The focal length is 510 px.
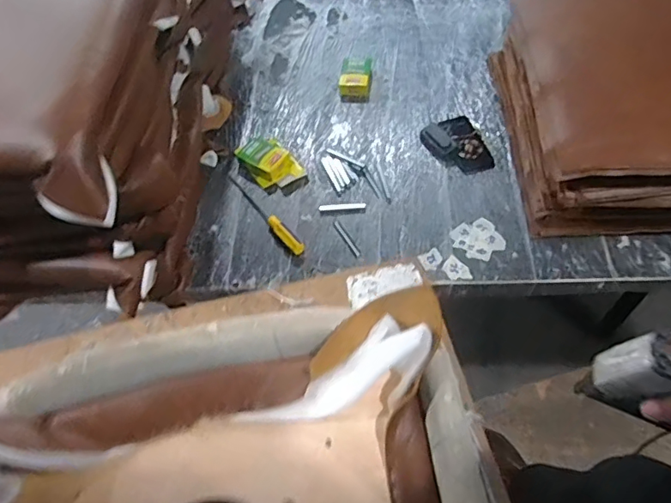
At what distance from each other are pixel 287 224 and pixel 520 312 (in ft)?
2.967

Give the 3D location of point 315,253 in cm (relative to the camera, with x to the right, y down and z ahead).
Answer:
(-4.3, 0.5, 108.9)

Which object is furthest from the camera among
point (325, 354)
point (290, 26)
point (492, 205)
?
point (290, 26)

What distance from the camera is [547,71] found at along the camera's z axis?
103.6 cm

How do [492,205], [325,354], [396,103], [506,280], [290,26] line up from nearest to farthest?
[325,354] < [506,280] < [492,205] < [396,103] < [290,26]

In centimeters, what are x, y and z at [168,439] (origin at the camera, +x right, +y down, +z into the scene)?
(-18.1, 20.4, 55.6)

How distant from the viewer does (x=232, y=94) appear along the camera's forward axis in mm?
1395

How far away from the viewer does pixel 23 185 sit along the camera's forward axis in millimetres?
744

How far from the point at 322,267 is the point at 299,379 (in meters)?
0.513

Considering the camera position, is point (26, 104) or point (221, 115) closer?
point (221, 115)

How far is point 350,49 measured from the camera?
1.452 m

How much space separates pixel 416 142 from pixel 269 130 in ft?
1.232

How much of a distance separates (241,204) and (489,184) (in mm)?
566

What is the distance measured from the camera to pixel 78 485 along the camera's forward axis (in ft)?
1.817

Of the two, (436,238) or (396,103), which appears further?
(396,103)

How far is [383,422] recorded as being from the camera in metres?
0.552

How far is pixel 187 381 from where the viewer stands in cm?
59.1

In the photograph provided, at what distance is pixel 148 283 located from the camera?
957 mm

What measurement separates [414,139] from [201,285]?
23.82 inches

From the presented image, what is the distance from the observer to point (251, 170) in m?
1.223

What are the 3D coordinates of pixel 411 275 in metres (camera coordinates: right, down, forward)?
(0.104, 0.033, 0.698)

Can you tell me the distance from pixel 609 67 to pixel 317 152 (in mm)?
646

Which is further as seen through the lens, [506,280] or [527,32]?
[527,32]
